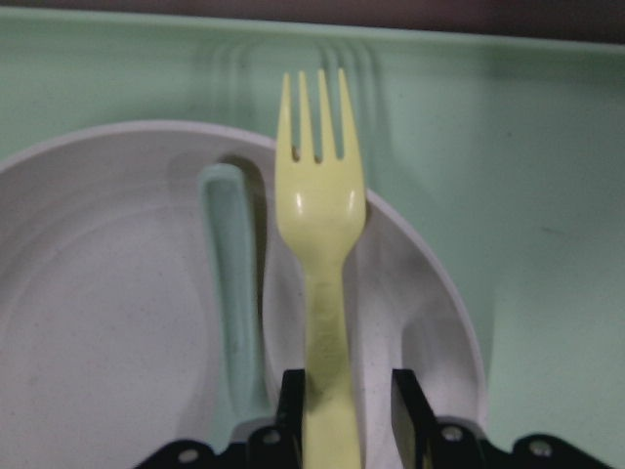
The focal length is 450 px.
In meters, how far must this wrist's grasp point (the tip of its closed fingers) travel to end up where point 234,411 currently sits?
0.04

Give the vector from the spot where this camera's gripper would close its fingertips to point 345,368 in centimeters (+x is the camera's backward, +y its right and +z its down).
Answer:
(1.2, -0.2, -1.4)

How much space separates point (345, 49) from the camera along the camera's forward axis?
0.15 m

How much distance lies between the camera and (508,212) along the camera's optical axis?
0.17m

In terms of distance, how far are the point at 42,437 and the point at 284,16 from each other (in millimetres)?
175

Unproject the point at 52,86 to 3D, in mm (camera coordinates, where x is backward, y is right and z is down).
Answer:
(-148, -86, -49)

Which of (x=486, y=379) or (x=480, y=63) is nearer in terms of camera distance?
(x=480, y=63)

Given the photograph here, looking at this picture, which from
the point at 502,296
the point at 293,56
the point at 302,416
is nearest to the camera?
the point at 302,416

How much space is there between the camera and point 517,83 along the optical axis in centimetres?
15.5

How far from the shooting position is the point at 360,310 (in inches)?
6.42

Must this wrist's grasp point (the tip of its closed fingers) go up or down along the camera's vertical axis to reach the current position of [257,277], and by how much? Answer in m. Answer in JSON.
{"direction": "up", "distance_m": 0.043}

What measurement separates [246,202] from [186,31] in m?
0.06

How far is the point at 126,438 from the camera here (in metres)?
0.17

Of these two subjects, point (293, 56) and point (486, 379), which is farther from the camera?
point (486, 379)

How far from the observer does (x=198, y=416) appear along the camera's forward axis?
169mm

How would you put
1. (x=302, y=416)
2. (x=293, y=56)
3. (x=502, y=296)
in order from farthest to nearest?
1. (x=502, y=296)
2. (x=293, y=56)
3. (x=302, y=416)

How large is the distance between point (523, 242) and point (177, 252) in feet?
0.41

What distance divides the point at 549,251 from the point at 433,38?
8.8 cm

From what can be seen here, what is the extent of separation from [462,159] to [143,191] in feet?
0.36

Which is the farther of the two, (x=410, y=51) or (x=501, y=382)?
(x=501, y=382)

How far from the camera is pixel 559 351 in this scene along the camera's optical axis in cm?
17.7

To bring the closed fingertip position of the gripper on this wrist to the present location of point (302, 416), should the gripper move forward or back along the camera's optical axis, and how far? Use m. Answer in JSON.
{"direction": "back", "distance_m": 0.032}

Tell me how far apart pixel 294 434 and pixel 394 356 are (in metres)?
0.06

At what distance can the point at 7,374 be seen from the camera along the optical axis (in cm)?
16.2

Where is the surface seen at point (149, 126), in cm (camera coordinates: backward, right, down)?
(-12.5, -4.5, -3.0)

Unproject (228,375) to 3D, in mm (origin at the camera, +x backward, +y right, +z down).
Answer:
(-161, -30, 50)

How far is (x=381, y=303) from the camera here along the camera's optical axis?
0.16 m
